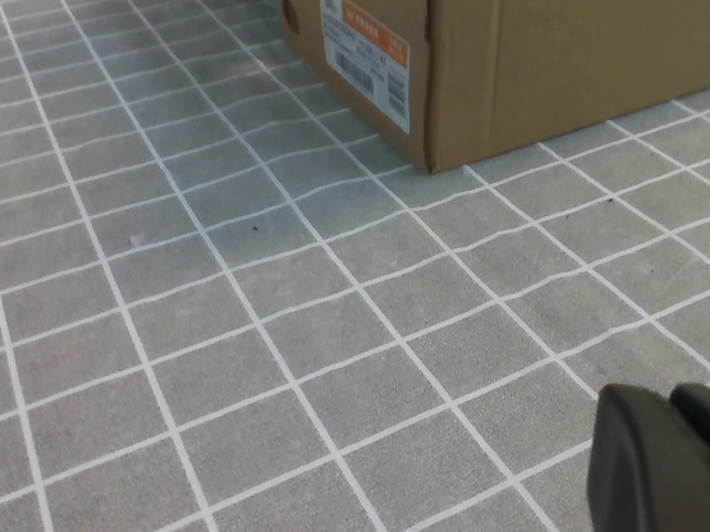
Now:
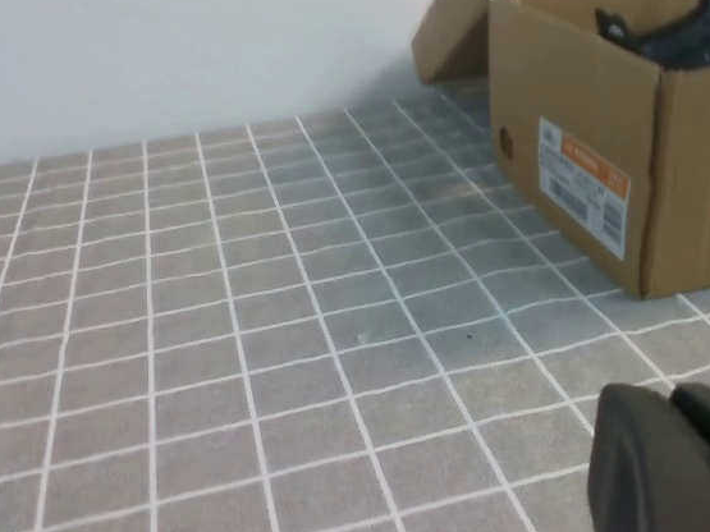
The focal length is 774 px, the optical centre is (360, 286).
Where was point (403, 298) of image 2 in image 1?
[183, 192]
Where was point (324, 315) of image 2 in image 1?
[91, 218]
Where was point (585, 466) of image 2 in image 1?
[373, 352]
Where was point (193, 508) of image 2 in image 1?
out of view
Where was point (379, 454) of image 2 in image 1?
[155, 367]
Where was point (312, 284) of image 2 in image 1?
[77, 184]
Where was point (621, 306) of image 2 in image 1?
[410, 182]
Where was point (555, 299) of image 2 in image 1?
[345, 181]
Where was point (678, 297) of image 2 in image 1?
[464, 168]
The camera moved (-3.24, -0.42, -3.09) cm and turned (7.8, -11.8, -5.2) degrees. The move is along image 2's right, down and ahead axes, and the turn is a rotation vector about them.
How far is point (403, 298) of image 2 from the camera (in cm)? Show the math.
In image 1: (183, 192)
Lens distortion: small
With the camera's turn undone = (183, 192) rotated by (-7.8, 11.8, 5.2) degrees = (350, 291)
Disparity in x = 350 - 403 = -53 px
Pixels from centre = 350 - 360 = -10 px
Depth = (focal length * move right - pixels from centre * move ahead) / disparity = (774 * (-3.24) - (-10) * (-3.09)) / (-53) = (-2507.76 - 30.9) / (-53) = -2538.66 / (-53) = 47.9 cm
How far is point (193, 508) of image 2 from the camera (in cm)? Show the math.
In image 1: out of view, so can't triangulate
Estimated depth ~ 35.2 cm
